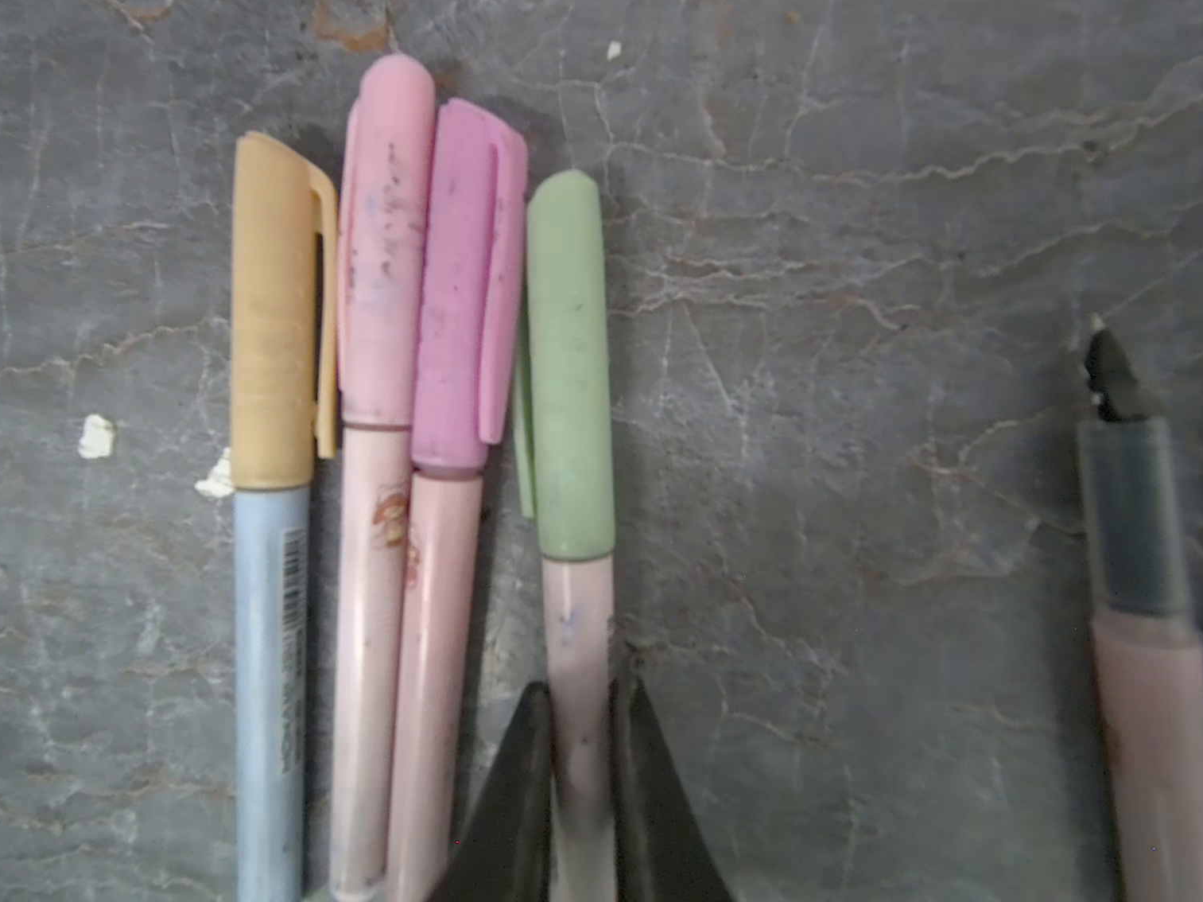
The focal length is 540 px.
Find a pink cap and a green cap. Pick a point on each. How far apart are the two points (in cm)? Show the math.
Pink cap: at (475, 263), depth ~ 8.7 cm
Green cap: at (564, 356), depth ~ 8.4 cm
Offset in the image plane ~ 2.0 cm
Depth offset = 8.7 - 8.4 = 0.3 cm
Straight-line distance = sqrt(offset in the image plane**2 + depth offset**2) = sqrt(2.0**2 + 0.3**2) = 2.0 cm
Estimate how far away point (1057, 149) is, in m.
0.086
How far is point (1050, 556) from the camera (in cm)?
8.7
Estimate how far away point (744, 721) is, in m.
0.093
